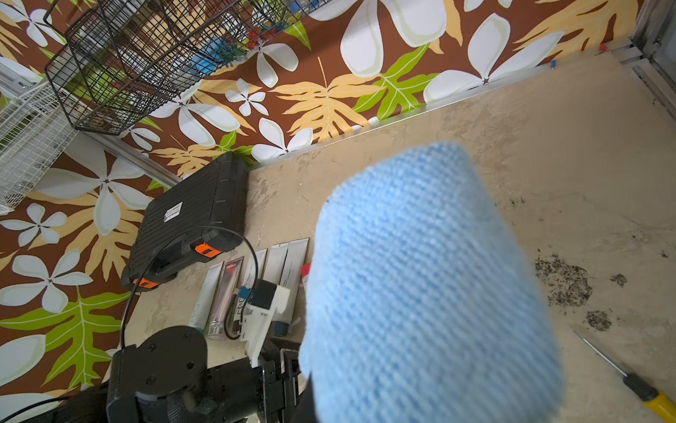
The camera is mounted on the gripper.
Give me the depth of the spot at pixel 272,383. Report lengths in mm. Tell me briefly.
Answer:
The depth of the spot at pixel 272,383 is 259 millimeters.
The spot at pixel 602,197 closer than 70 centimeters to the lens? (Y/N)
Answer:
Y
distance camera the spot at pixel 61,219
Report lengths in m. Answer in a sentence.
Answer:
The spot at pixel 61,219 is at a depth of 0.613 meters.
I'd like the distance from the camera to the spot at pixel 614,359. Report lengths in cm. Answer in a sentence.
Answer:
The camera is separated from the spot at pixel 614,359 by 23.5 centimeters.
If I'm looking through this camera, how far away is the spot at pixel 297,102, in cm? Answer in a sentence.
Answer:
The camera sees the spot at pixel 297,102 at a depth of 55.9 centimeters.
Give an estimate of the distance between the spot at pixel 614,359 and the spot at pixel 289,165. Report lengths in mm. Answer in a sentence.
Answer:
The vector from the spot at pixel 614,359 to the spot at pixel 289,165 has a length of 621 millimeters.
